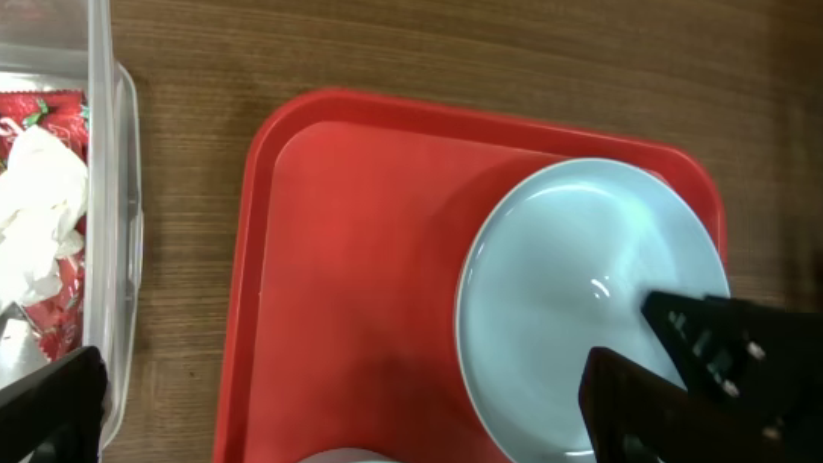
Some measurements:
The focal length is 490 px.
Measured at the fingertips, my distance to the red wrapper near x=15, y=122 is 19.9cm.
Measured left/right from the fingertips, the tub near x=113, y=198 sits 7.2cm to the left.
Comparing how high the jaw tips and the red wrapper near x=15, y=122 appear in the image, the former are lower.
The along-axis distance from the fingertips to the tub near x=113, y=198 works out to 6.6cm.
